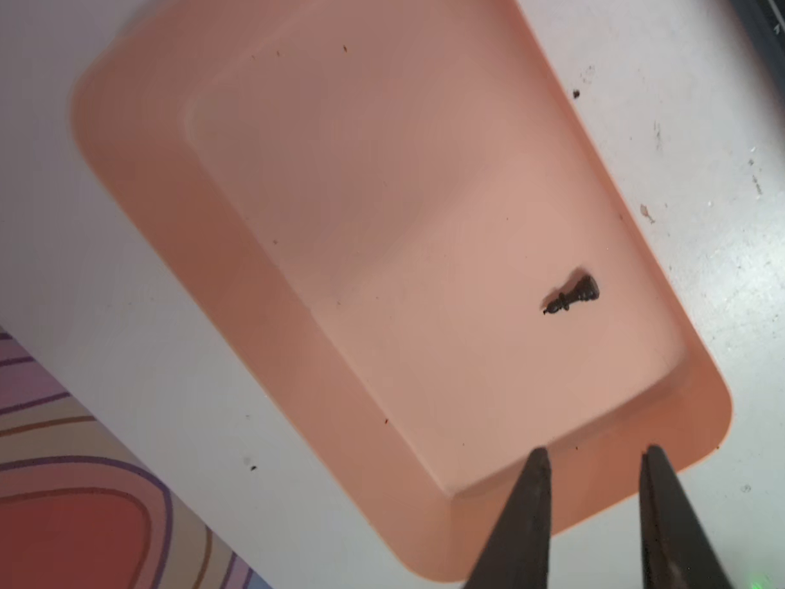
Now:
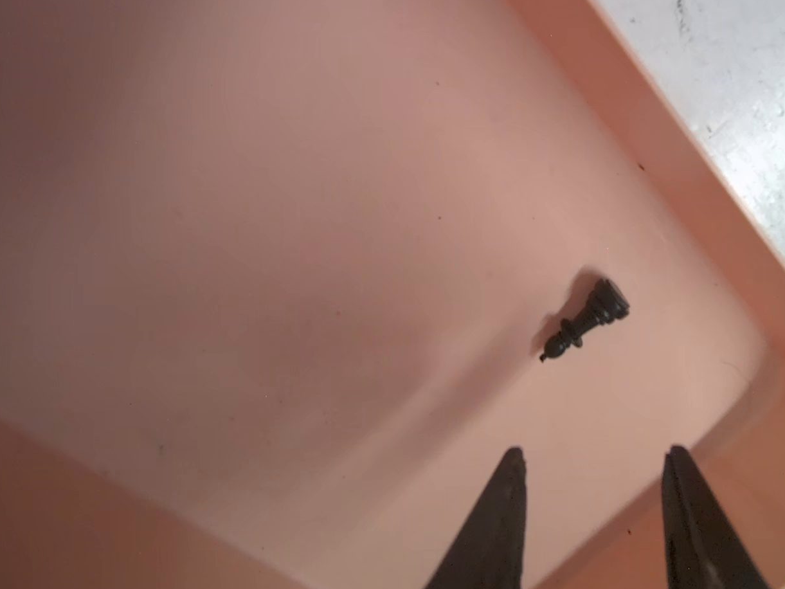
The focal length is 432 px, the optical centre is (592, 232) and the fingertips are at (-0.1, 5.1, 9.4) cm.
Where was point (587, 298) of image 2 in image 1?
[576, 284]
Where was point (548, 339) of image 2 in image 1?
[550, 302]
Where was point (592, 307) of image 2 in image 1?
[578, 290]
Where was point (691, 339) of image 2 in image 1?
[636, 327]
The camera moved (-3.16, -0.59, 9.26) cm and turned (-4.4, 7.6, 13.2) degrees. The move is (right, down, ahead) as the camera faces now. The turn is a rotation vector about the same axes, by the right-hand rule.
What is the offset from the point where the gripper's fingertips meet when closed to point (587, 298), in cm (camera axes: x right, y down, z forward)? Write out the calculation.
In image 1: (576, 284)
Lens distortion: small
Corrected for the turn = (576, 284) rotated by (4.4, -7.6, -13.2) degrees = (527, 260)
Disparity in x = 527 − 587 = -60 px
Pixels from centre = 527 − 592 = -65 px
Depth = (focal length × move right − pixels from centre × move ahead) ÷ disparity = (432 × (-3.16) − (-65) × 9.26) ÷ (-60) = (-1365.12 − (-601.9)) ÷ (-60) = -763.22 ÷ (-60) = 12.7 cm
Right of the camera ≈ -0.2 cm
Down from the camera ≈ 1.8 cm
Offset = (right, down, depth) − fingertips = (-0.2, 1.8, 12.7) − (-0.1, 5.1, 9.4) = (-0.1, -3.3, 3.3) cm
Between the fingers? no
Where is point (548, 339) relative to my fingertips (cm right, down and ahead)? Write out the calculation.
In image 1: (550, 302)
Lens distortion: small
Corrected for the turn = (550, 302) rotated by (4.4, -7.6, -13.2) degrees = (506, 284)
Disparity in y = 284 − 339 = -55 px
Pixels from centre = 284 − 232 = 52 px
Depth = (focal length × move down − pixels from centre × move ahead) ÷ disparity = (432 × (-0.59) − 52 × 9.26) ÷ (-55) = (-254.88 − 481.52) ÷ (-55) = -736.4 ÷ (-55) = 13.4 cm
Right of the camera ≈ -1.4 cm
Down from the camera ≈ 3.1 cm
Offset = (right, down, depth) − fingertips = (-1.4, 3.1, 13.4) − (-0.1, 5.1, 9.4) = (-1.3, -2.0, 4.0) cm
Between the fingers? no
